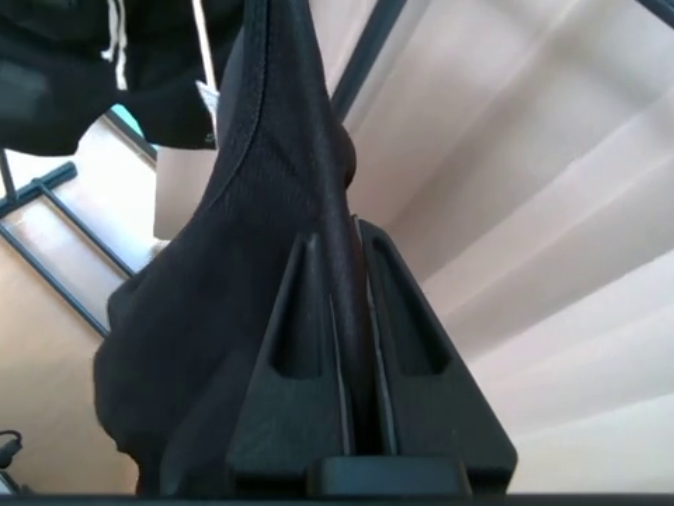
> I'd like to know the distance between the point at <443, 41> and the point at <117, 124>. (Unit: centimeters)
123.8 centimeters
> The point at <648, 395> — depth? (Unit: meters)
0.716 meters
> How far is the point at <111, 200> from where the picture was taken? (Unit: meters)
1.317 meters
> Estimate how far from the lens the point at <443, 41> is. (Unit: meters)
0.589 meters
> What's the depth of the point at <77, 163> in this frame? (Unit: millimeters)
1331 millimeters
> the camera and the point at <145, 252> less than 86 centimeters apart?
No
